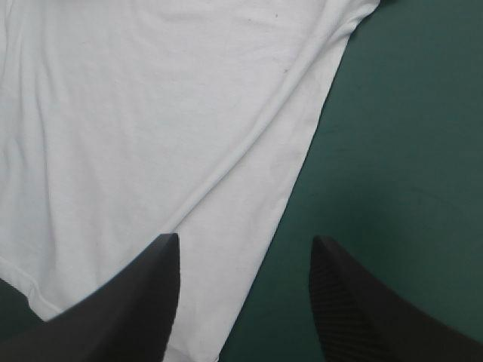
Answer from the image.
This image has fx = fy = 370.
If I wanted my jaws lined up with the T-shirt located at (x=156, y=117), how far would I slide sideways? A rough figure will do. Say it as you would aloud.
left by nine centimetres
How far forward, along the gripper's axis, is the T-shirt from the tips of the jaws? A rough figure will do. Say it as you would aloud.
twenty-six centimetres
